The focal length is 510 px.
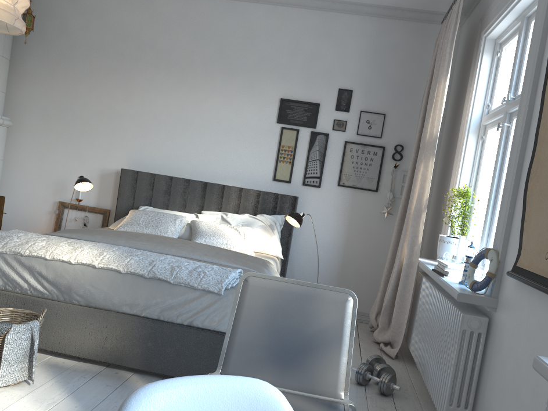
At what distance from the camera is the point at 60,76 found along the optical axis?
505 centimetres

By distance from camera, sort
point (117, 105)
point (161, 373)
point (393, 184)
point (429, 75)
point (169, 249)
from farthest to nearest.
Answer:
point (117, 105), point (393, 184), point (429, 75), point (169, 249), point (161, 373)

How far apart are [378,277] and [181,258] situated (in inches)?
89.9

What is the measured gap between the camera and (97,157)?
5023mm

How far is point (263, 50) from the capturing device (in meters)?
4.80

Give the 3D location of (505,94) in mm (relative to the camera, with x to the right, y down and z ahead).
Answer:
(1483, -712, 3313)

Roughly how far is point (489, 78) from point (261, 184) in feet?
7.04

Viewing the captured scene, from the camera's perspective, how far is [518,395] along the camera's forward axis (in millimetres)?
1991

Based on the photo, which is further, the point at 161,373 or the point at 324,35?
the point at 324,35

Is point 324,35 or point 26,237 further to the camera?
point 324,35

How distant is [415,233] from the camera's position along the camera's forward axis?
370 cm

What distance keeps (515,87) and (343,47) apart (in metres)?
1.99

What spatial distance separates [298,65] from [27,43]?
2685mm

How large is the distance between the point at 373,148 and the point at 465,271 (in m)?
2.15

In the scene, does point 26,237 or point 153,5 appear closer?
point 26,237

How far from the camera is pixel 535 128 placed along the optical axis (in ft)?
7.59

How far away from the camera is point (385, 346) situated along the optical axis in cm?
391

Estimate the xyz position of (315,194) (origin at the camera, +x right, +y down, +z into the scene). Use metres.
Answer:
(0.38, -0.10, 4.76)

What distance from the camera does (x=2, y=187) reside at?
516cm

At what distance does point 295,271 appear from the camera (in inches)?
189

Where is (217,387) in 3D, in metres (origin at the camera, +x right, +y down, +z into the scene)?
(-0.08, 0.26, 0.73)

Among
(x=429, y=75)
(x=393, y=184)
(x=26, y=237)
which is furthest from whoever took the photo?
(x=393, y=184)

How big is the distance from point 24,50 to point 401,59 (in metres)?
3.64
